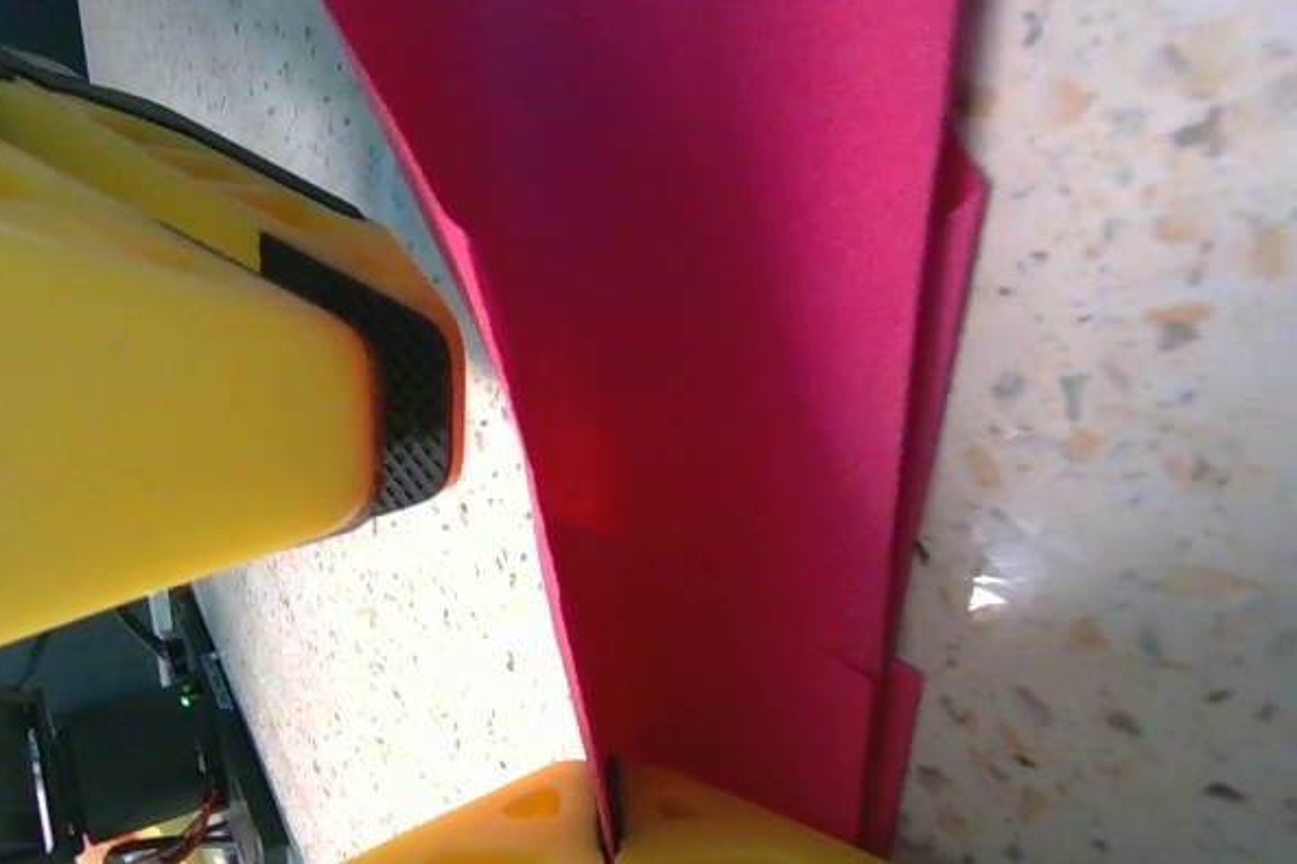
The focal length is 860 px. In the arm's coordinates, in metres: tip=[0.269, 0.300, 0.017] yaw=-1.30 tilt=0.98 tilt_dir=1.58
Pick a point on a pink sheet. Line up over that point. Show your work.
Pink sheet: pixel (672, 158)
Spot straight below the gripper: (687, 777)
Error right in the image ≈ 0.003 m
Error up in the image ≈ 0.067 m
Image right, in the arm's axes = (cos(yaw), sin(yaw)) = (cos(-1.30), sin(-1.30)) = (0.267, -0.964)
Image up, in the arm's axes = (-sin(yaw), cos(yaw)) = (0.964, 0.267)
Move = error right * image right + error up * image up = 0.003 * (0.267, -0.964) + 0.067 * (0.964, 0.267) = (0.065, 0.015) m
Goal = tip + move = (0.269, 0.300) + (0.065, 0.015) = (0.334, 0.315) m
Length of the move = sqrt(0.065^2 + 0.015^2) = 0.067 m
Lined up already (within 0.02 m)? 0.067 >= 0.02, so no
